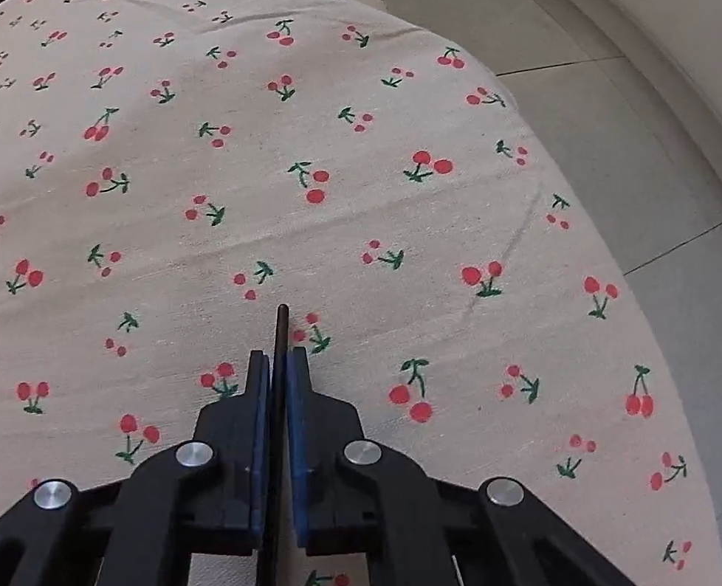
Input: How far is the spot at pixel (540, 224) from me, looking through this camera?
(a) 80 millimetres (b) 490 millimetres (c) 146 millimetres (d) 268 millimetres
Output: (c) 146 millimetres
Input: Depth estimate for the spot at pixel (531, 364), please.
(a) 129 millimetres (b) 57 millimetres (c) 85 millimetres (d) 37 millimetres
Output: (a) 129 millimetres
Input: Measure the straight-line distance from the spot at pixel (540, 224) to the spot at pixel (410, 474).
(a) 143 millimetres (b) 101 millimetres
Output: (b) 101 millimetres
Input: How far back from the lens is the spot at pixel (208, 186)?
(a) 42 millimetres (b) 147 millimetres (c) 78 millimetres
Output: (b) 147 millimetres
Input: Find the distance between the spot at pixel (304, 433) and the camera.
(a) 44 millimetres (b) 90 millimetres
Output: (b) 90 millimetres
